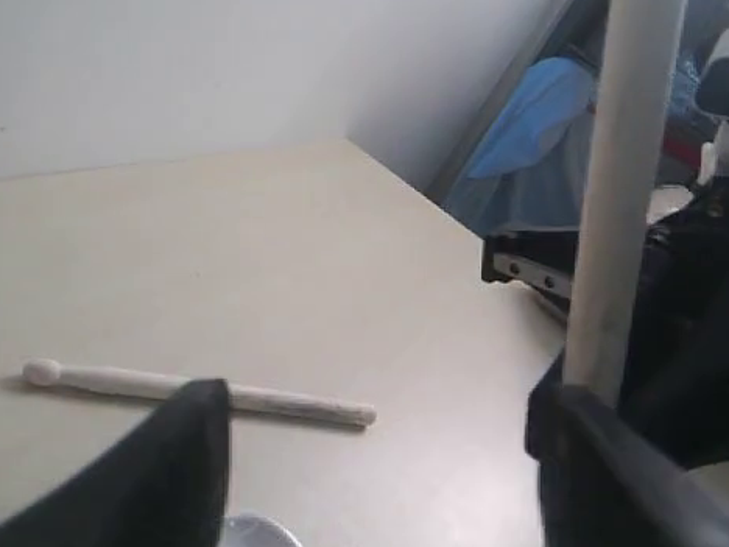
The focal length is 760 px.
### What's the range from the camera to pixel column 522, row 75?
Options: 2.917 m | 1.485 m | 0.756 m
1.485 m

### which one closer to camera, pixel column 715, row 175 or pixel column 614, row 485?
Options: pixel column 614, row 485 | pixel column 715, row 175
pixel column 614, row 485

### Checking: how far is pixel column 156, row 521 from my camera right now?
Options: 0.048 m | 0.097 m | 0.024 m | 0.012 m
0.097 m

